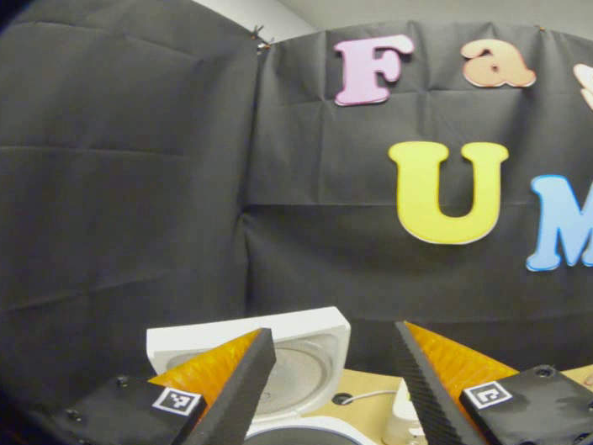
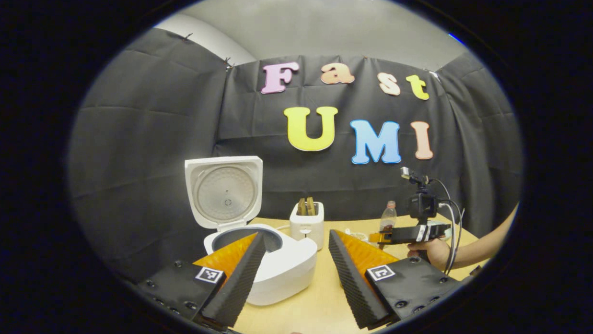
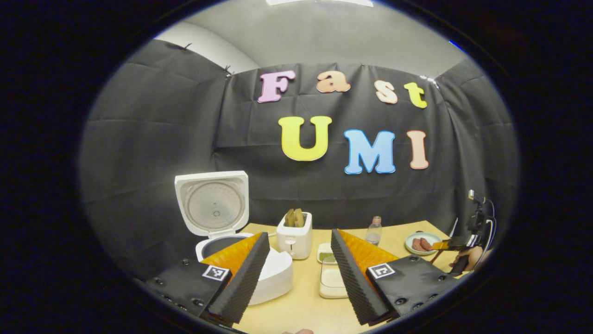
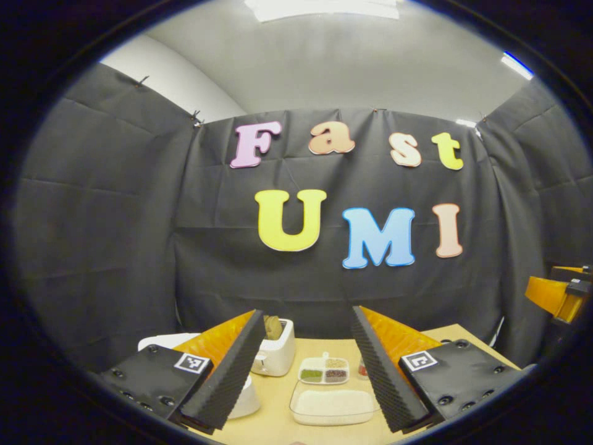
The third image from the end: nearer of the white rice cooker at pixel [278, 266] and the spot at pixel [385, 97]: The white rice cooker at pixel [278, 266]
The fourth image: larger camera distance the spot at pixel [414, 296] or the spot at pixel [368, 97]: The spot at pixel [368, 97]
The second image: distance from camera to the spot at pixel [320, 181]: 947 millimetres
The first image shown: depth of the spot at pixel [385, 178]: 740 millimetres
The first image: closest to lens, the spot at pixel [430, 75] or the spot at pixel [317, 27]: The spot at pixel [430, 75]
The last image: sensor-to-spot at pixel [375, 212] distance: 889 millimetres
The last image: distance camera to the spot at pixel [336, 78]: 1713 millimetres
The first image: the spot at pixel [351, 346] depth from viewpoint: 790 millimetres
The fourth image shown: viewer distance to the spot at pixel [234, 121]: 1086 millimetres
